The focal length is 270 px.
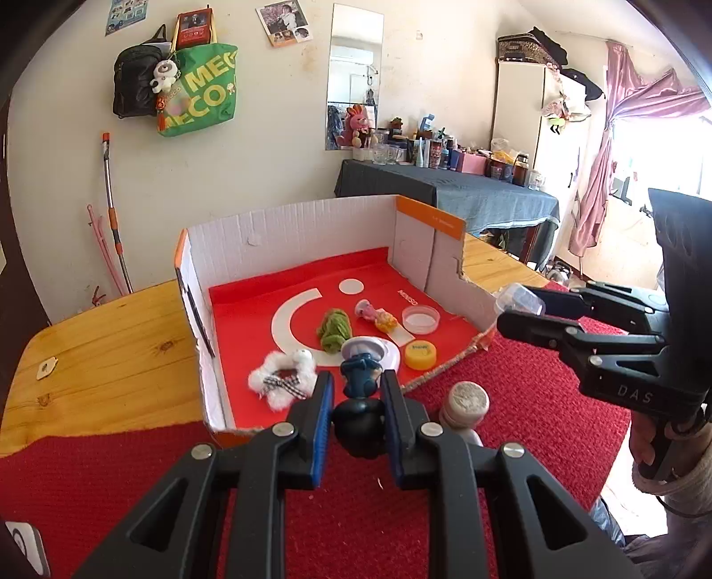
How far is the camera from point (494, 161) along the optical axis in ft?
4.225

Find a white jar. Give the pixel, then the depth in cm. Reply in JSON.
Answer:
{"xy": [465, 403], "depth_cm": 18.4}

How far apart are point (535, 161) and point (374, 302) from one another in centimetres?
182.9

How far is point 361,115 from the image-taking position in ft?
3.643

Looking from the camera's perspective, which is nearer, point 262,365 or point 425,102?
point 262,365

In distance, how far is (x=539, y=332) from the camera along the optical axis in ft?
0.420

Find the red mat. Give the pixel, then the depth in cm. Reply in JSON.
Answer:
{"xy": [512, 401], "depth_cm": 21.7}

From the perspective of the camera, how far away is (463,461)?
64 mm

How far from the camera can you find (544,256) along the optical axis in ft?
4.857

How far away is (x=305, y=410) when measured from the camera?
0.308 ft

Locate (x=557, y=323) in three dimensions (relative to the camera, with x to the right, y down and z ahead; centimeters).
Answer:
(11.5, 0.8, 12.5)

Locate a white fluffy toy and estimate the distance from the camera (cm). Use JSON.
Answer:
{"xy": [283, 379], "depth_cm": 20.7}

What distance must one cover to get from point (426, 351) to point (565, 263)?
282.5 centimetres

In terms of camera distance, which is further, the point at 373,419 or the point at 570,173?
the point at 570,173

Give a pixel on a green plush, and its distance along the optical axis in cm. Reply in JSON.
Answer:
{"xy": [335, 330], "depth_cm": 24.9}

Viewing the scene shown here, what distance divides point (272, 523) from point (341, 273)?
13.40 inches

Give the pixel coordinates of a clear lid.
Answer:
(421,320)

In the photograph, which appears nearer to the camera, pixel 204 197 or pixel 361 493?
pixel 361 493

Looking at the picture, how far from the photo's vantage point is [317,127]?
1.096 m

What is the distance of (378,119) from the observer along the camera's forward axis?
119.3 cm

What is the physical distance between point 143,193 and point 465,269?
4.175 ft

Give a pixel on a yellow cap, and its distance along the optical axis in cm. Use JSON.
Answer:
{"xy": [421, 355], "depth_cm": 23.8}

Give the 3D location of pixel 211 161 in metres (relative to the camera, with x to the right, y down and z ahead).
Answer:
(-0.638, -0.651, 0.948)
